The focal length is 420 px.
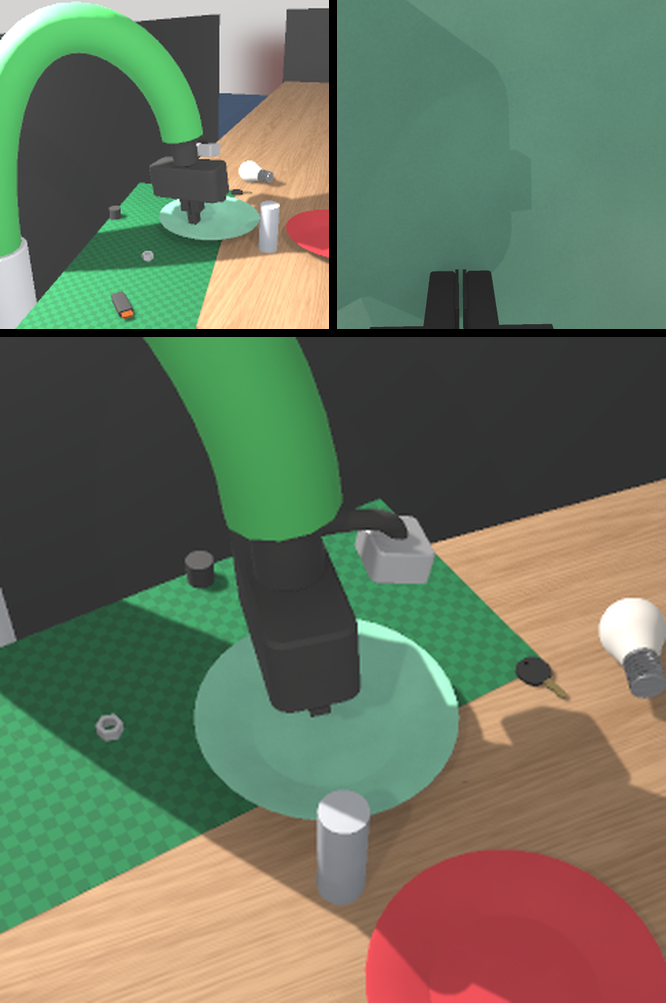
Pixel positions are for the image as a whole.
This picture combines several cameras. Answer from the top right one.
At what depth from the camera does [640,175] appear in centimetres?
12.3

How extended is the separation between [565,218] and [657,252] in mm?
31

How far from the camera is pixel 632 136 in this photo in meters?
0.120

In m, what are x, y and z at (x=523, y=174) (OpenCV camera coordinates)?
(0.006, 0.003, 0.115)

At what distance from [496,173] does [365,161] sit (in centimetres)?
3.5

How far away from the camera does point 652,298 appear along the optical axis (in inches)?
5.20

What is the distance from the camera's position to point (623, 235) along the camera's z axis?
126mm

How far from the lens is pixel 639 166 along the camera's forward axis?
0.122 meters

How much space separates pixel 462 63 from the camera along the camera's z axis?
10.4 cm

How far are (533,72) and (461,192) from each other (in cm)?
3.7

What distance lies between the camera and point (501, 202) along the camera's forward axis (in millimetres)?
116

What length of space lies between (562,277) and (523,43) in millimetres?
67

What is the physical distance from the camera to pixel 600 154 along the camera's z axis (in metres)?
0.119

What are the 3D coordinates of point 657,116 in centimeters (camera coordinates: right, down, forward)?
(4.3, -1.3, 12.0)

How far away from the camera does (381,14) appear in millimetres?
89

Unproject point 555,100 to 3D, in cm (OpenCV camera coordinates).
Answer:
(1.4, -1.7, 11.3)
